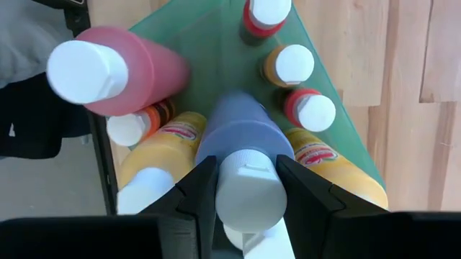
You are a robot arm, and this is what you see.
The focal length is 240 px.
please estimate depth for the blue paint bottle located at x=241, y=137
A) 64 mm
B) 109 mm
B
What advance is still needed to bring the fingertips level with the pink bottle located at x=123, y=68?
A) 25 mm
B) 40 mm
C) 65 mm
A
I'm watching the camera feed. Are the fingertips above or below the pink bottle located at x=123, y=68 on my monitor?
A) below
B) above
A
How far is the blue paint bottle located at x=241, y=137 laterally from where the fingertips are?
5 mm to the left.
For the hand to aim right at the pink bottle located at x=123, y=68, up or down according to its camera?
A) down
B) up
B
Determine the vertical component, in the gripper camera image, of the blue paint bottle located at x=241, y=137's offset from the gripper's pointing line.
13 mm up.
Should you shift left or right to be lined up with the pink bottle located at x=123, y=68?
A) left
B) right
A
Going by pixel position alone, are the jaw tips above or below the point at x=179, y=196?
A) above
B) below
A
